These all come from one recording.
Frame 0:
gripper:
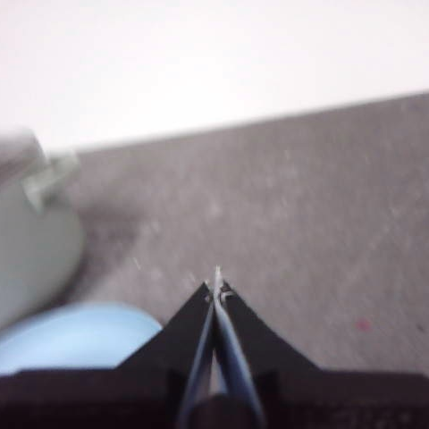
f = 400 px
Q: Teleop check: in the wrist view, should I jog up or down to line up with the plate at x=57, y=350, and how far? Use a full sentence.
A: For the arm to point straight at the plate at x=57, y=350, its up/down shift in the gripper's own frame is 15.0 centimeters down.
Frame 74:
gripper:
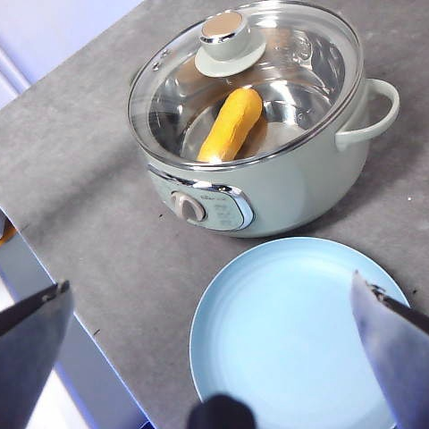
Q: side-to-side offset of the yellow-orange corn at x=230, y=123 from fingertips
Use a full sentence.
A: The sideways correction needed to align the end effector with the yellow-orange corn at x=230, y=123 is 1.8 centimeters right.
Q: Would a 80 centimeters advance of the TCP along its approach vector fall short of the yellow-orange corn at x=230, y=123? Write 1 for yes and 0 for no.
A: 0
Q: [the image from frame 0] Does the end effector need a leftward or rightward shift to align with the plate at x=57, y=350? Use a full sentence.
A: The side of the gripper that the plate at x=57, y=350 is on is the left.
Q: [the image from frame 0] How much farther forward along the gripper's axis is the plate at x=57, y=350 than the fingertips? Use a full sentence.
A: The axial distance from the jaws to the plate at x=57, y=350 is 15.1 centimeters.
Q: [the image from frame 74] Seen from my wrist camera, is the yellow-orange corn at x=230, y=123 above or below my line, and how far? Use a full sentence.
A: The up/down move of the end effector in its own frame that lines it up with the yellow-orange corn at x=230, y=123 is 0.3 centimeters up.
